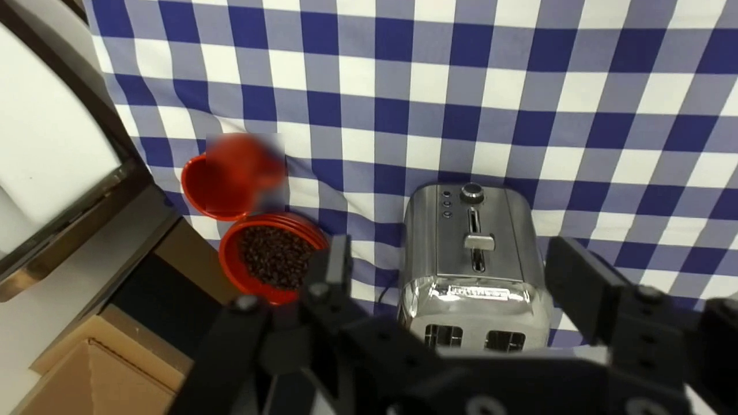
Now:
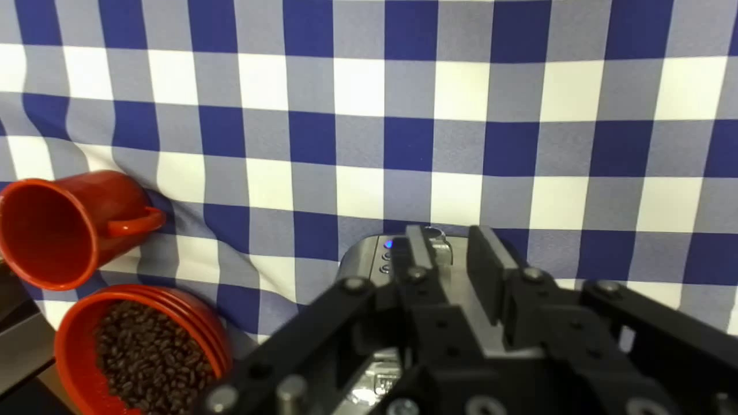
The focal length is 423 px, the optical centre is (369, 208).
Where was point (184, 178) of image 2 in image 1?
[296, 141]
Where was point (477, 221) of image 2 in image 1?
[504, 174]
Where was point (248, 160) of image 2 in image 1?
[343, 129]
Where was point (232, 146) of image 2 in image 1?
[331, 119]
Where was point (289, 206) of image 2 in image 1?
[371, 160]
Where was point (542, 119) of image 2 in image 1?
[558, 109]
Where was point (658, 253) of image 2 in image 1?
[623, 196]
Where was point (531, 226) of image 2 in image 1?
[541, 177]
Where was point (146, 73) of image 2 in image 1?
[267, 66]
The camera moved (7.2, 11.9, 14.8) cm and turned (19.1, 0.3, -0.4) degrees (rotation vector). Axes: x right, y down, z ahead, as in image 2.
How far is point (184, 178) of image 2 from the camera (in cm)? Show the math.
In image 1: (296, 141)
Lens distortion: small
Without the rotation = (296, 141) rotated by (-19.1, -0.3, 0.4) degrees = (293, 283)
Parallax in x = 293 - 184 = 109 px
Pixels from centre = 293 - 369 = -76 px
Depth = (focal length × move right - pixels from centre × move ahead) / parallax = (423 × 7.2 - (-76) × 14.8) / 109 = (3045.6 - (-1124.8)) / 109 = 4170.4 / 109 = 38.3 cm
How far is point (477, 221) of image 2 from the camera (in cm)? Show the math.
In image 1: (504, 174)
Lens distortion: small
Without the rotation = (504, 174) rotated by (-19.1, -0.3, 0.4) degrees = (505, 318)
Parallax in y = 318 - 221 = 97 px
Pixels from centre = 318 - 208 = 110 px
Depth = (focal length × move down - pixels from centre × move ahead) / parallax = (423 × 11.9 - 110 × 14.8) / 97 = (5033.7 - 1628) / 97 = 3405.7 / 97 = 35.1 cm
